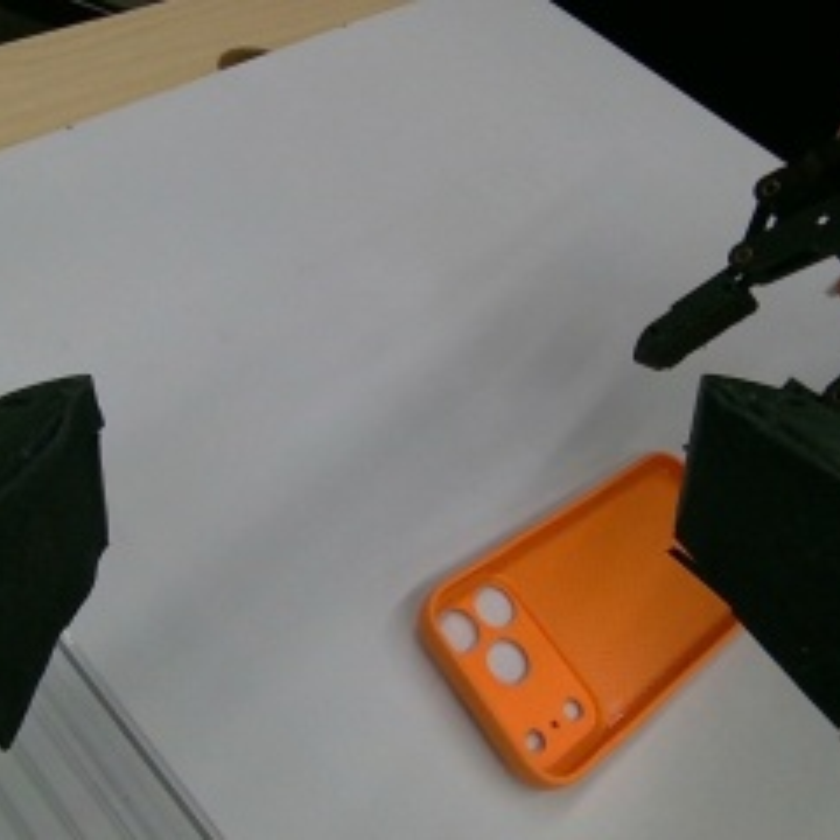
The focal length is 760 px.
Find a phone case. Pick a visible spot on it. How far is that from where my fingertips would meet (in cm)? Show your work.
Where the fingertips would meet: pixel (413, 433), depth: about 11.2 cm
Phone case: pixel (572, 628), depth: about 28.4 cm
Forward = object depth - fingertip depth = 28.4 - 11.2 = 17.2 cm
Right of the fingertips: about 7.5 cm
Down from the fingertips: about 7.6 cm
Distance = sqrt(forward^2 + right^2 + down^2) = sqrt(17.2^2 + 7.5^2 + 7.6^2) = 20.2 cm
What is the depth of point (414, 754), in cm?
24.6
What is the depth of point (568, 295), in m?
0.39
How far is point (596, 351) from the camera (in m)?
0.37
